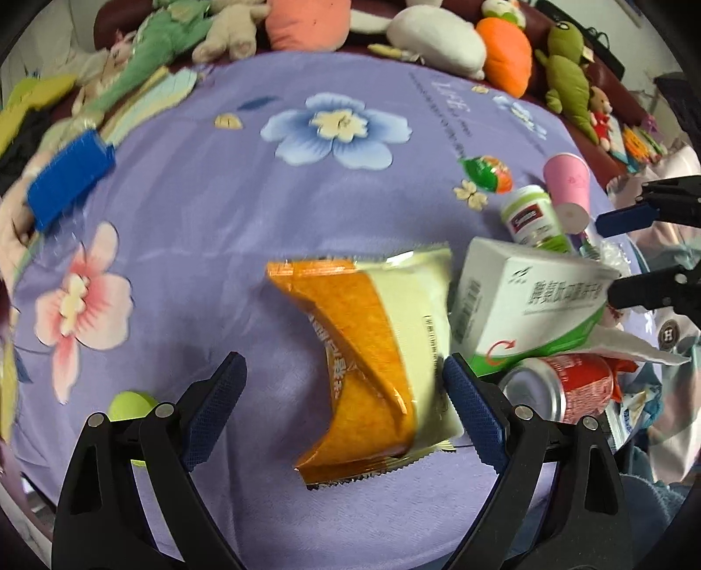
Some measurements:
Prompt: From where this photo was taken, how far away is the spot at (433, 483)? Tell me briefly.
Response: Roughly 13 cm.

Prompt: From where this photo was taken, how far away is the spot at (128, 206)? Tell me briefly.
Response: Roughly 20 cm.

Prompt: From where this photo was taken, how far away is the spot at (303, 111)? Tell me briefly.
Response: Roughly 27 cm.

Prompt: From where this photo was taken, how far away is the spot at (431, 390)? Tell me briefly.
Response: Roughly 10 cm.

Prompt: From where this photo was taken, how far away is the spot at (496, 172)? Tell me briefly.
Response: Roughly 23 cm.

